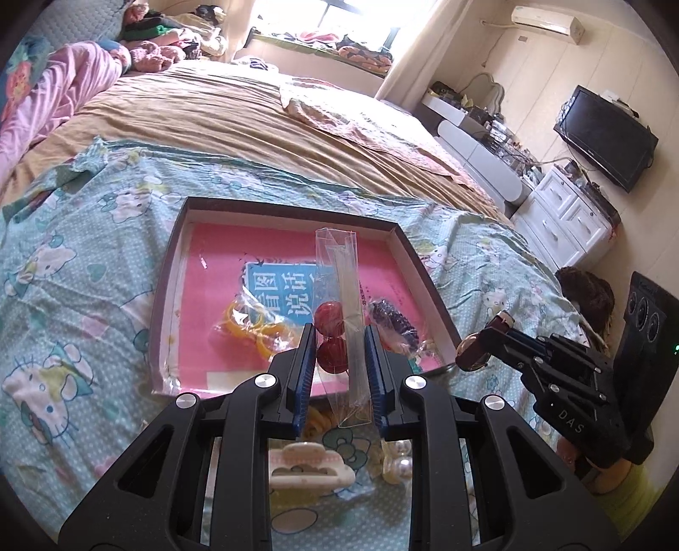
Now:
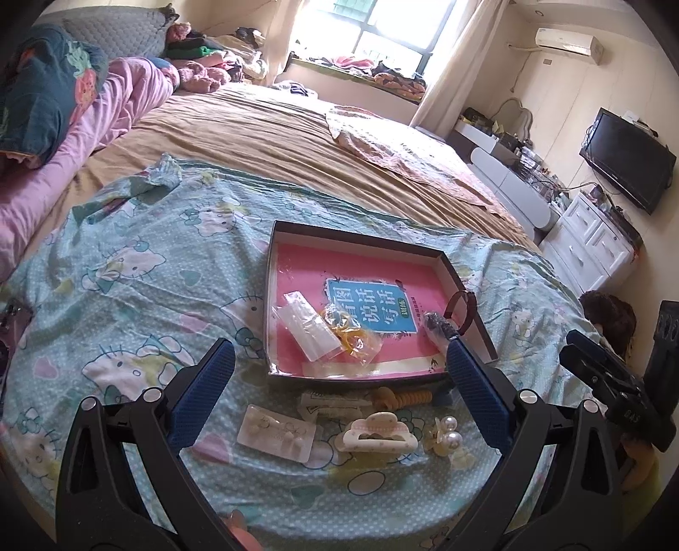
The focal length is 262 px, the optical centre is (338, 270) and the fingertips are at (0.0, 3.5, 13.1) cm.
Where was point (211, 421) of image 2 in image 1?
[109, 443]
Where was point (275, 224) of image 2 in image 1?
[187, 201]
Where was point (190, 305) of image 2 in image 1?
[93, 305]
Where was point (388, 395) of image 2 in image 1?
[315, 416]
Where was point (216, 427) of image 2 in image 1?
[114, 450]
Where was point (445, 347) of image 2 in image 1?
[396, 343]
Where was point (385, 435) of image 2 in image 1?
[310, 467]
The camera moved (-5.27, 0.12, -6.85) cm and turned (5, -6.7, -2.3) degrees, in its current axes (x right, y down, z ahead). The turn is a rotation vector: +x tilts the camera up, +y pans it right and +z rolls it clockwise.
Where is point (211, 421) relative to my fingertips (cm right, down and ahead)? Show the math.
In image 1: (109, 443)
Lens distortion: too large to triangulate
Estimated depth ~ 18.0 cm
Right of the camera ~ -11.1 cm
Down from the camera ~ 13.1 cm
From the fingertips = (right, down, depth) - fingertips = (-11.1, 13.1, 18.0) - (0.0, 3.5, 13.1) = (-11.1, 9.6, 4.9) cm
Is that point where the fingertips would close? no
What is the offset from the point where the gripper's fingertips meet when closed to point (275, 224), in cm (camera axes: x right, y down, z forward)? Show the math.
In image 1: (187, 201)
Lens distortion: too large to triangulate
Estimated depth ~ 35.5 cm
Right of the camera ~ -8.9 cm
Down from the camera ~ -6.4 cm
From the fingertips = (right, down, depth) - fingertips = (-8.9, -6.4, 35.5) - (0.0, 3.5, 13.1) = (-8.9, -9.9, 22.4) cm
Is that point where the fingertips would close? no
